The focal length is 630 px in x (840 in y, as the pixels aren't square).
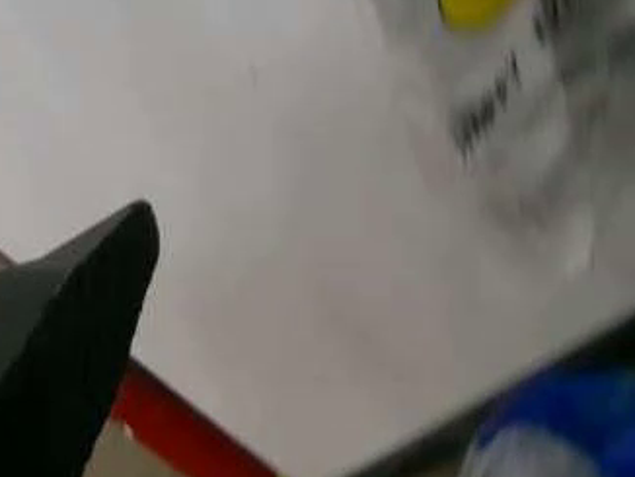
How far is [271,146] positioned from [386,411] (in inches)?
13.54

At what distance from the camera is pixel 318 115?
59.9cm

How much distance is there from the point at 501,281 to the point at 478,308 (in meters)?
0.044

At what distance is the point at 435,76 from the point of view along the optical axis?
18.39 inches

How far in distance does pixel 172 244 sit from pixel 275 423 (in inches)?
11.36

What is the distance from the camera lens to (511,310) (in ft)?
2.152

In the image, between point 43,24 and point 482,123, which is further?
point 43,24

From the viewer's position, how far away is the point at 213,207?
728 mm

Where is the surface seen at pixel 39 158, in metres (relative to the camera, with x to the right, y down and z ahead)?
(-0.336, -0.073, 0.784)

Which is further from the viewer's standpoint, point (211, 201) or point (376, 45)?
point (211, 201)

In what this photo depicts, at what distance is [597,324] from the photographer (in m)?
0.629

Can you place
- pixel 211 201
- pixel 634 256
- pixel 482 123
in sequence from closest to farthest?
pixel 482 123 < pixel 634 256 < pixel 211 201

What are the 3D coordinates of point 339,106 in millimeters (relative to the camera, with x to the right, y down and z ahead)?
(22, -92, 582)

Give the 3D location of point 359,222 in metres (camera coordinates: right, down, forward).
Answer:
(0.045, -0.012, 0.660)

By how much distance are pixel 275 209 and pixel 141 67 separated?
0.176 m

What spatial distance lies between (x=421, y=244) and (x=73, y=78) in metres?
0.394

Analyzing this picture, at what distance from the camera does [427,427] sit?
83.6 centimetres

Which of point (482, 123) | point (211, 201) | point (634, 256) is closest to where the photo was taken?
point (482, 123)

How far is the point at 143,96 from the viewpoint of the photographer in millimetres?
666

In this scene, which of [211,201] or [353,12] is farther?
[211,201]

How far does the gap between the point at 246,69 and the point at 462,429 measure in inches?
17.72

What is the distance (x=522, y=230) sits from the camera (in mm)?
493

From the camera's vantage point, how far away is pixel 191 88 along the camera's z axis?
2.082ft
